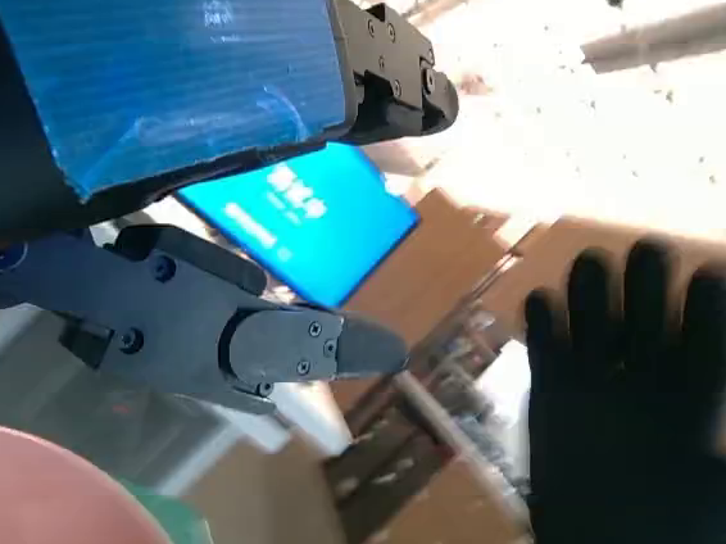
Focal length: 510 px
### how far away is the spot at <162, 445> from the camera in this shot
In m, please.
around 1.151 metres

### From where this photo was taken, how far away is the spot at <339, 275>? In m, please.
around 1.090 metres

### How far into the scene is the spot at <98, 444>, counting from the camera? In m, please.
around 1.165 metres

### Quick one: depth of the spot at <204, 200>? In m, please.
around 0.962 metres

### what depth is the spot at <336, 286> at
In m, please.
around 1.089 metres

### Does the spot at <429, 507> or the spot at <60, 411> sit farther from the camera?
the spot at <429, 507>

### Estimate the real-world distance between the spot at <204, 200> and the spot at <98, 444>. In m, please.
around 0.660 metres

